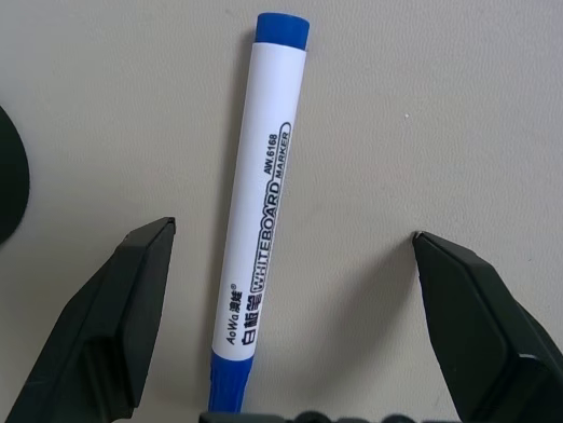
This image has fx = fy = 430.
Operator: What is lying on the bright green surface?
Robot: The surface isn't bright green but a plain beige-grey, and a whiteboard marker is lying on it.
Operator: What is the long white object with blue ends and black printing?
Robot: It is a whiteboard marker.
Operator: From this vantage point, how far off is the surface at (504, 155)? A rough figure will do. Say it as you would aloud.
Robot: Twelve centimetres
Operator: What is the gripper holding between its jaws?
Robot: Nothing, the jaws are open.
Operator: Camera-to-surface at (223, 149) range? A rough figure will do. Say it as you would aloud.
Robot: Thirteen centimetres
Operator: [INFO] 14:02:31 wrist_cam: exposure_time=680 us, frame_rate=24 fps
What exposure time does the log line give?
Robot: The log line gives an exposure time of 680 us.
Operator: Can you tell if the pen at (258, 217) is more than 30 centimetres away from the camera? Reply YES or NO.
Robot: NO
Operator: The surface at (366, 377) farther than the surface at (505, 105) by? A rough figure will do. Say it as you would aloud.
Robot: Two centimetres
